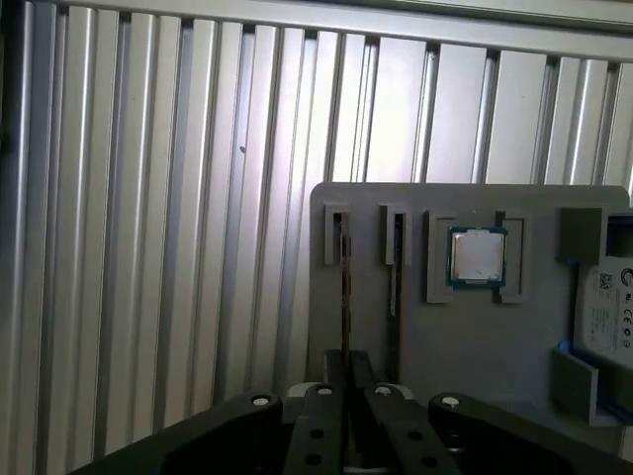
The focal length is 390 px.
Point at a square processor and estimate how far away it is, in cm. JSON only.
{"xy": [476, 247], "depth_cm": 24.2}
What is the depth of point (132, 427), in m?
0.267
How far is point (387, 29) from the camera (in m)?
0.248
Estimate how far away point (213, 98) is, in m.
0.252
